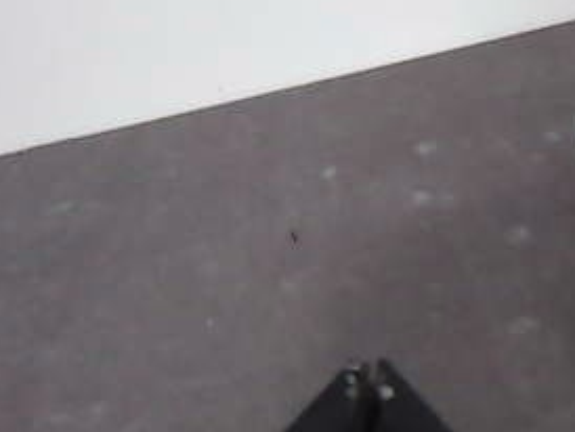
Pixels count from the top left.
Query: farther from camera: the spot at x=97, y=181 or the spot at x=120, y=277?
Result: The spot at x=97, y=181
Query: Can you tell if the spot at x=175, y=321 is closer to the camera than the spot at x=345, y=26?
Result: Yes
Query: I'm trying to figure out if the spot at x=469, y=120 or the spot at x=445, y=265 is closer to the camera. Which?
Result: The spot at x=445, y=265
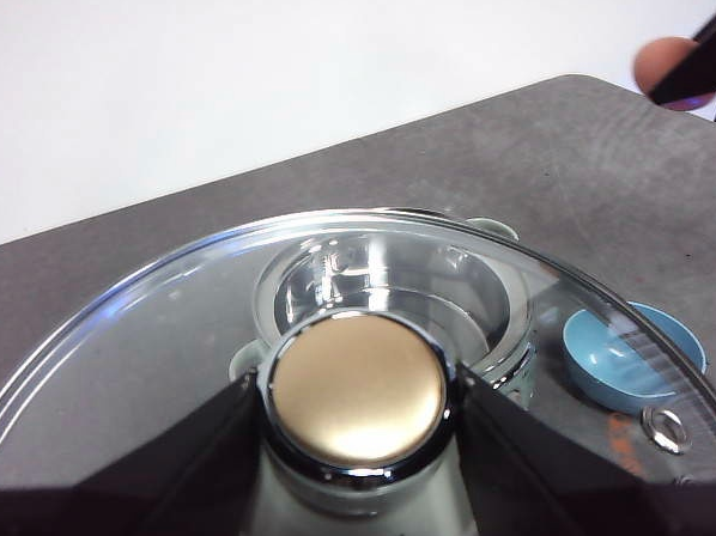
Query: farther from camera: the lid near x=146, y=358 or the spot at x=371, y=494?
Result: The lid near x=146, y=358
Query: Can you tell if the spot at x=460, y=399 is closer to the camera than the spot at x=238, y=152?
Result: Yes
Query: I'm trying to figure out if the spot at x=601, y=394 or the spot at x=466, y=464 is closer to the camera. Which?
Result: The spot at x=466, y=464
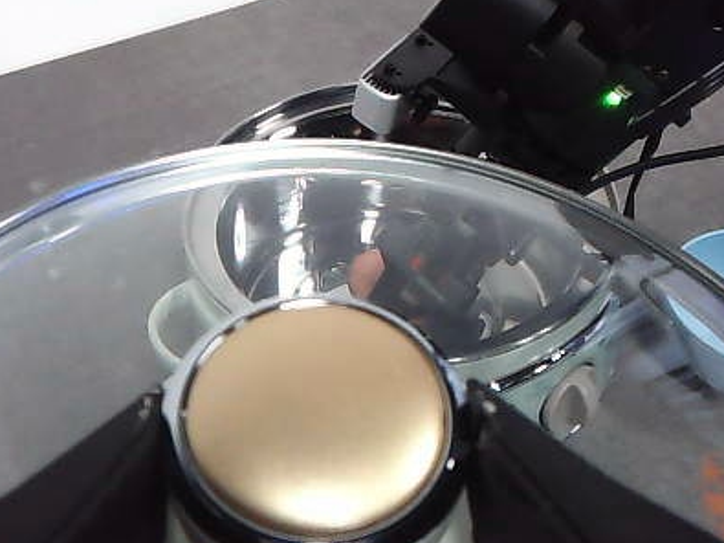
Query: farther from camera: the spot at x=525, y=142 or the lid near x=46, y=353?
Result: The spot at x=525, y=142
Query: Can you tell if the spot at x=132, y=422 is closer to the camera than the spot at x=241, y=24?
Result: Yes
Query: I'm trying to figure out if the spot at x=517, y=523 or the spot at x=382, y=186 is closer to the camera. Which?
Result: The spot at x=517, y=523
